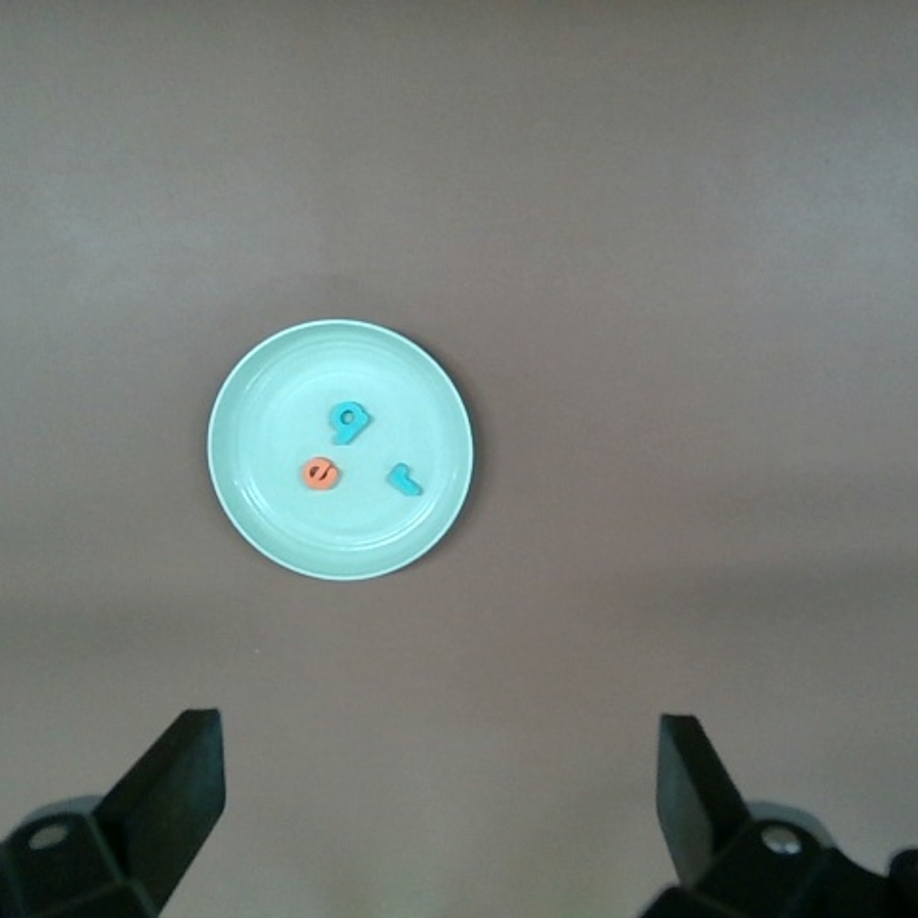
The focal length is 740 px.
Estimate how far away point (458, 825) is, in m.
0.638
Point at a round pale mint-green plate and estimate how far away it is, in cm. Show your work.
Position in the image: (358, 530)
Opposite edges: (209, 449), (473, 449)
Apparent size = 473 - 209 = 264 px
True size ≈ 19.9 cm
Depth = focal length · true size / apparent size = 740 · 19.9 / 264 = 55.8 cm
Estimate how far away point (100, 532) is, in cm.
59.2
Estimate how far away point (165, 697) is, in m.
0.617
